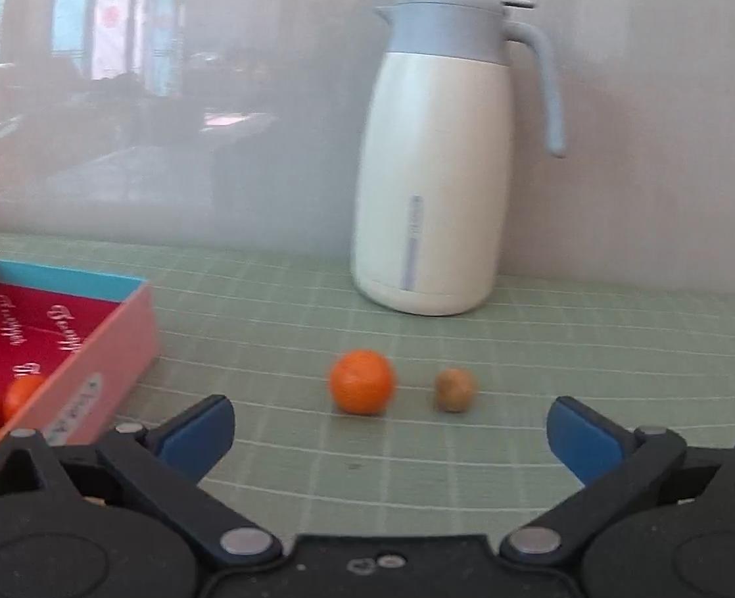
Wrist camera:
Input: From where this photo was taken, how far away is pixel (373, 170)?
Output: roughly 37.4 cm
Input: I want to know how far pixel (313, 429) is from the camera.
Output: roughly 27.1 cm
Input: how far is it pixel (716, 43) to pixel (237, 407)
Output: roughly 56.6 cm
Input: Range to pixel (9, 306)?
Output: roughly 31.9 cm
